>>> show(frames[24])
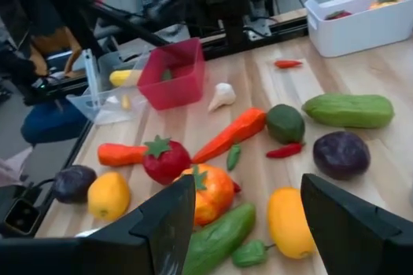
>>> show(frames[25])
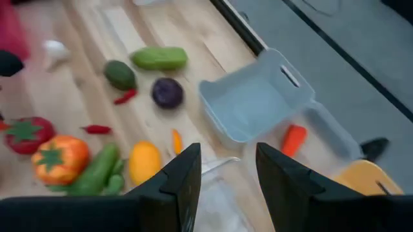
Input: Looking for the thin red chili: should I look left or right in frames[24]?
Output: Right
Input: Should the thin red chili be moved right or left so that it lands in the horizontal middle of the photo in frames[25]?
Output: Right
